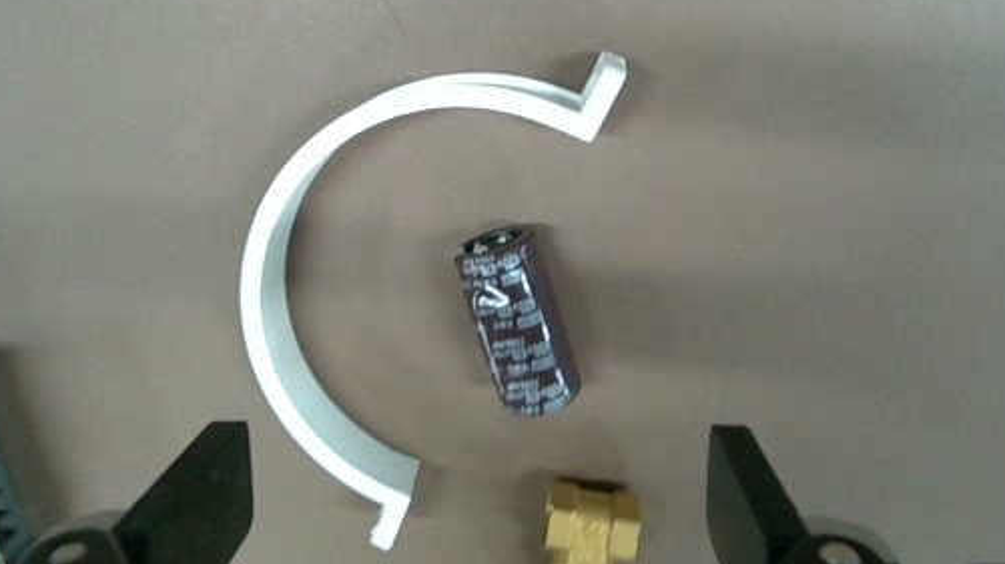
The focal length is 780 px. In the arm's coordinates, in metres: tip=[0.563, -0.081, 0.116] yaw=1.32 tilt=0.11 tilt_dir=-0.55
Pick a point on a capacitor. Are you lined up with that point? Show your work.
Capacitor: at (516, 320)
Where the gripper would land: (506, 301)
Error right in the picture ≈ 0.003 m
Error up in the picture ≈ -0.007 m
Picture right, in the arm's axes = (cos(yaw), sin(yaw)) = (cos(1.32), sin(1.32)) = (0.248, 0.969)
Picture up, in the arm's axes = (-sin(yaw), cos(yaw)) = (-0.969, 0.248)
Move = error right · picture right + error up · picture up = 0.003 · (0.248, 0.969) + (-0.007) · (-0.969, 0.248) = (0.008, 0.001) m
New position = tip + move = (0.563, -0.081) + (0.008, 0.001) = (0.571, -0.080) m
Distance to move = √(0.008² + 0.001²) = 0.008 m
Lined up (within 0.02 m)? 0.008 < 0.02, so yes
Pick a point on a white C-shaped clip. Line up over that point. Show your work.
White C-shaped clip: at (267, 308)
Where the gripper would land: (506, 301)
Error right in the picture ≈ -0.086 m
Error up in the picture ≈ -0.007 m
Picture right, in the arm's axes = (cos(yaw), sin(yaw)) = (cos(1.32), sin(1.32)) = (0.248, 0.969)
Picture up, in the arm's axes = (-sin(yaw), cos(yaw)) = (-0.969, 0.248)
Move = error right · picture right + error up · picture up = -0.086 · (0.248, 0.969) + (-0.007) · (-0.969, 0.248) = (-0.015, -0.085) m
New position = tip + move = (0.563, -0.081) + (-0.015, -0.085) = (0.548, -0.166) m
Distance to move = √((-0.015)² + (-0.085)²) = 0.086 m
Lined up already (within 0.02 m)? 0.086 ≥ 0.02, so no
